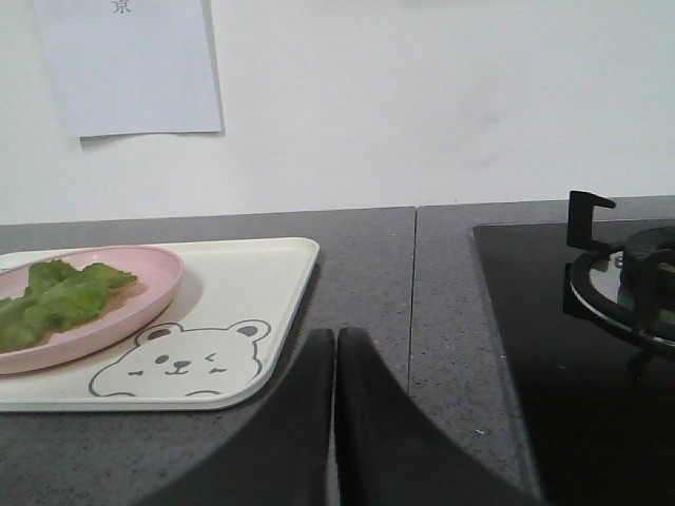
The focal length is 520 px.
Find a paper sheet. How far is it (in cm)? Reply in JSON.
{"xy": [131, 63], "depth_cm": 66.1}
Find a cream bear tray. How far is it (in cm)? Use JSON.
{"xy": [259, 279], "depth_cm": 48.8}
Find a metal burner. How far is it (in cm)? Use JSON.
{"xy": [629, 279], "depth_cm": 38.8}
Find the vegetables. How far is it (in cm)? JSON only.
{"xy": [59, 299], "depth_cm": 42.8}
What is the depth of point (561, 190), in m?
0.649
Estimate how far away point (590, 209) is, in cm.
44.4
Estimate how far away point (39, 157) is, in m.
0.731
